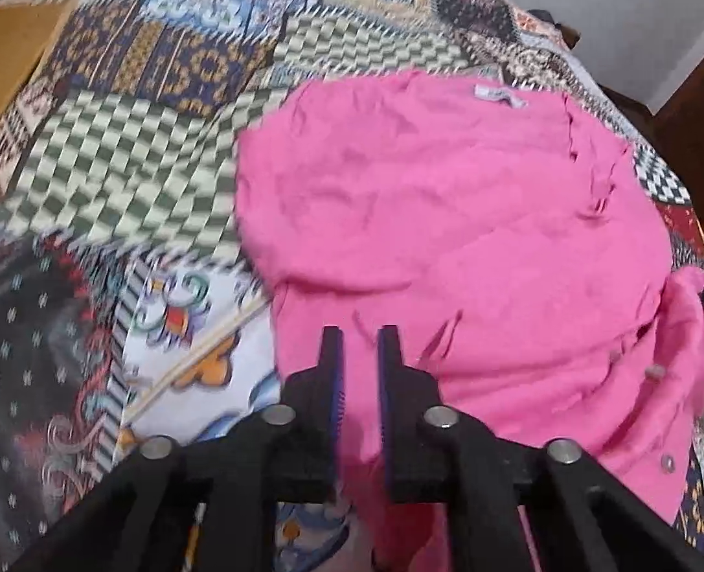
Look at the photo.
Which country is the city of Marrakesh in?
Marrakesh is in Morocco.

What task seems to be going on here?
Folding or handling a garment

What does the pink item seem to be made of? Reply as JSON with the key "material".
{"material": "fabric"}

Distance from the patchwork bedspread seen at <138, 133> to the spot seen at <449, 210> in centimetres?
That's roughly 26.4 centimeters.

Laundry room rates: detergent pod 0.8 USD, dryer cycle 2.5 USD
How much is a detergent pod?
A detergent pod is 0.8 USD.

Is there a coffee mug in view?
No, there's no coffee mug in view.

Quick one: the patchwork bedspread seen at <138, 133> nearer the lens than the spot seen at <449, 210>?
No.

